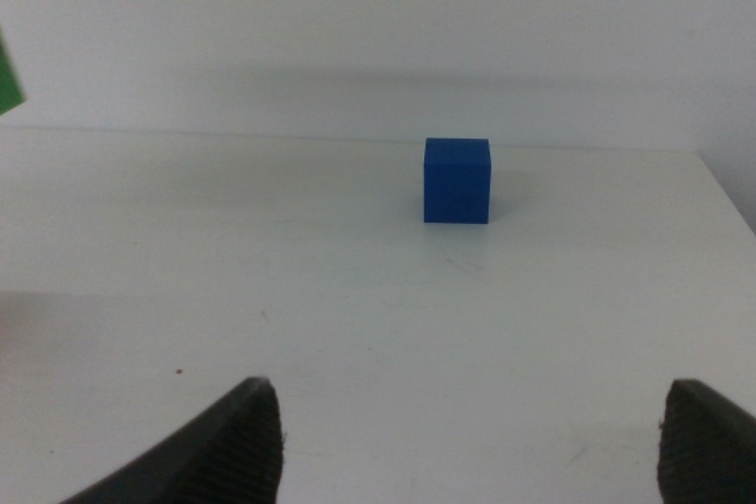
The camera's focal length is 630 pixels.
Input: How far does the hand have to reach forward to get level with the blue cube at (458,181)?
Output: 36.3 cm
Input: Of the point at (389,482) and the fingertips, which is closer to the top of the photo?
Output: the fingertips
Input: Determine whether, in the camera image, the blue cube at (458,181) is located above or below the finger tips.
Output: above
